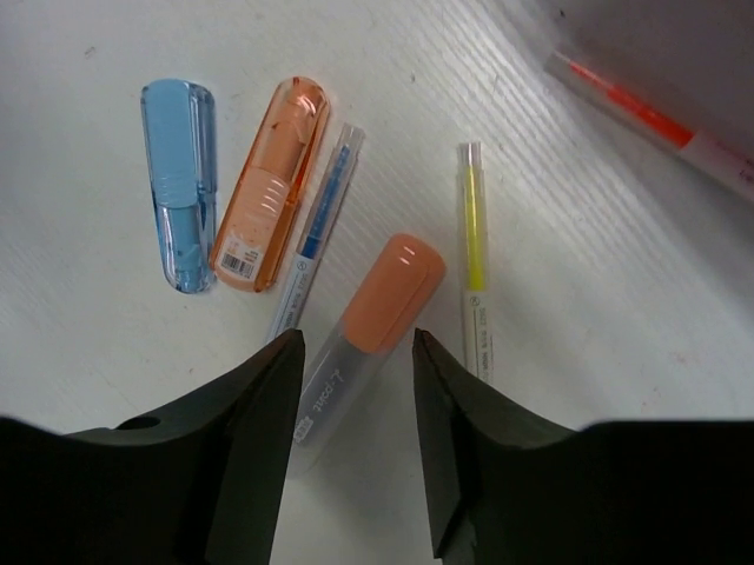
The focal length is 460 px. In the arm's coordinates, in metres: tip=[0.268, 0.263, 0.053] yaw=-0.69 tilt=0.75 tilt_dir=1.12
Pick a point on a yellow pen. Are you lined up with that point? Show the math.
Yellow pen: at (477, 328)
Spot straight below the gripper: (376, 321)
Gap right in the picture ~ 0.038 m
Gap up in the picture ~ -0.002 m
Picture right, in the arm's axes = (cos(yaw), sin(yaw)) = (cos(-0.69), sin(-0.69)) = (0.771, -0.637)
Picture up, in the arm's axes = (-sin(yaw), cos(yaw)) = (0.637, 0.771)
Move = gap right * picture right + gap up * picture up = 0.038 * (0.771, -0.637) + (-0.002) * (0.637, 0.771) = (0.028, -0.026) m
Goal = tip + move = (0.268, 0.263) + (0.028, -0.026) = (0.296, 0.237) m
Distance to move = sqrt(0.028**2 + (-0.026)**2) = 0.038 m
Lined up (within 0.02 m)? 0.038 >= 0.02, so no
